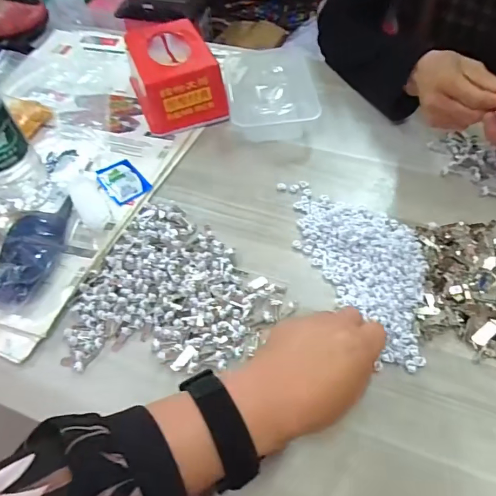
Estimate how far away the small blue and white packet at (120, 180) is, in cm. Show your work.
Edges: (112, 164), (134, 200)
True span ~ 5.0 cm
Apparent span = sqrt((134 - 112)**2 + (200 - 164)**2) = 42 px
Focal length ~ 420 px
Distance = focal length * true span / apparent span = 420 * 5.0 / 42 = 50.0 cm
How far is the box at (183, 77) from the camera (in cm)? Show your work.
Edges: (164, 22), (188, 128)
True span ~ 14.3 cm
Apparent span = sqrt((188 - 164)**2 + (128 - 22)**2) = 109 px
Distance = focal length * true span / apparent span = 420 * 14.3 / 109 = 55.1 cm
